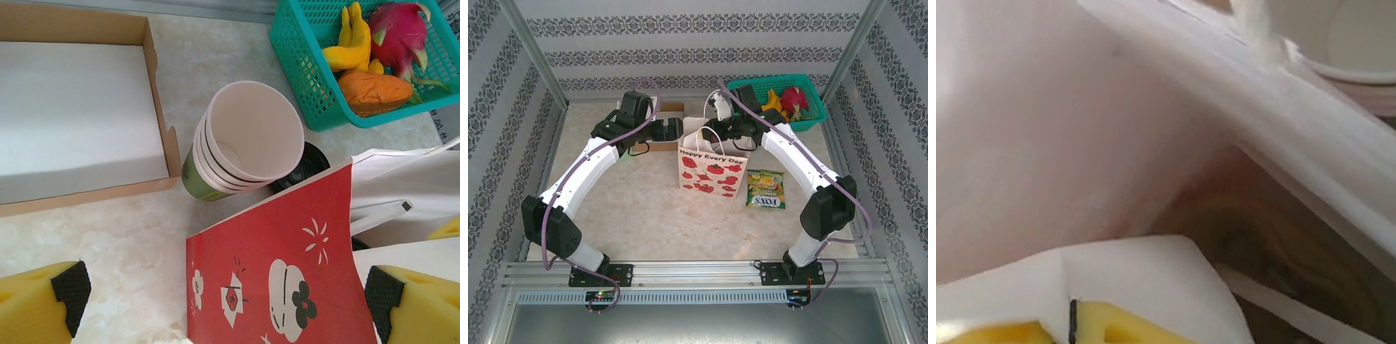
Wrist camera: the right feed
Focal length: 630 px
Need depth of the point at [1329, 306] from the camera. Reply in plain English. The picture puts the point at [1329, 306] at a depth of 28.7 cm.
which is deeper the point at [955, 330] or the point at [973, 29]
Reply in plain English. Of the point at [955, 330] and the point at [973, 29], the more distant from the viewpoint is the point at [973, 29].
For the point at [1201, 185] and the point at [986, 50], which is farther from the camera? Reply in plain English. Measured from the camera, the farther of the point at [1201, 185] and the point at [986, 50] is the point at [1201, 185].
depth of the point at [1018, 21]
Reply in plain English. The point at [1018, 21] sits 12.5 cm from the camera.
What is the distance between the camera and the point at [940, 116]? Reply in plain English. The point at [940, 116] appears at a camera distance of 12.7 cm.
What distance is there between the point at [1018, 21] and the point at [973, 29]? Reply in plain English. The direct distance between the point at [1018, 21] and the point at [973, 29] works out to 1.1 cm.
